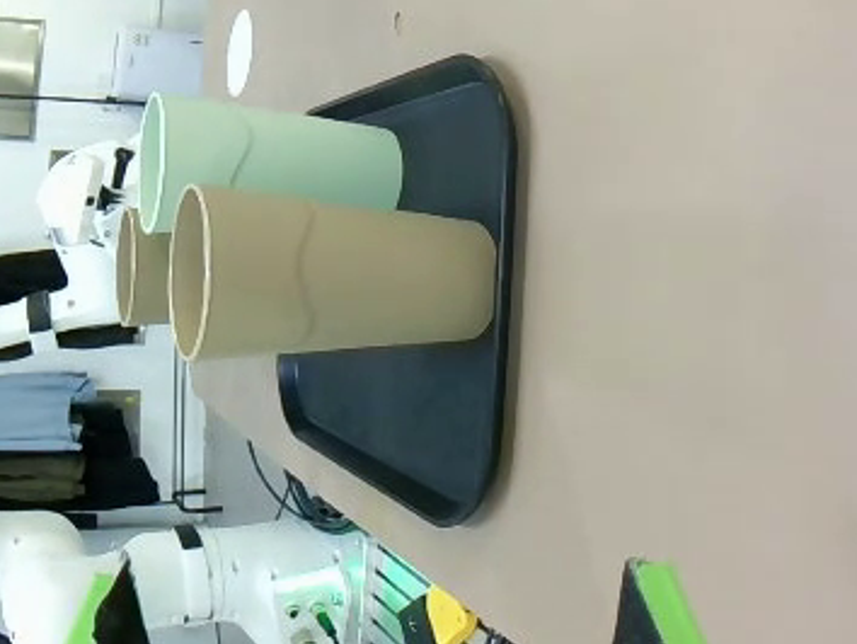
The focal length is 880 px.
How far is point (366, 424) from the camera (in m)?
0.60
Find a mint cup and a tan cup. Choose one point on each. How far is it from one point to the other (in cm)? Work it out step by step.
Mint cup: at (199, 144), depth ≈ 48.5 cm
Tan cup: at (274, 272), depth ≈ 39.1 cm
Difference across the image ≈ 9.9 cm
Depth difference = 48.5 - 39.1 = 9.4 cm
Straight-line distance = √(difference across the image² + depth difference²) = √(9.9² + 9.4²) = 13.7 cm
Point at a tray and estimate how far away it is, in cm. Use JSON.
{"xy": [410, 417], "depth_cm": 54.4}
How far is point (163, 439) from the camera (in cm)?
436.9
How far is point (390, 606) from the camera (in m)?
0.90
